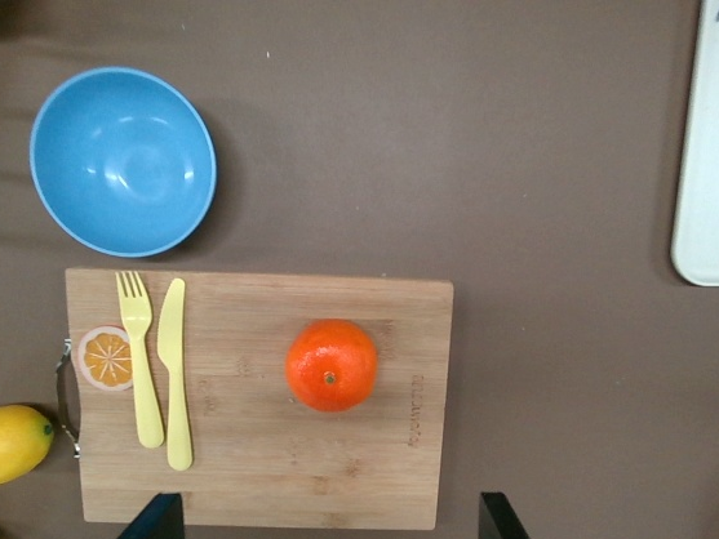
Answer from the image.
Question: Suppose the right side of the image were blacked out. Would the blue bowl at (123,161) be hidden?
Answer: No

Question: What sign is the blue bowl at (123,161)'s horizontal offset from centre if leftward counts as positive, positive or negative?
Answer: Positive

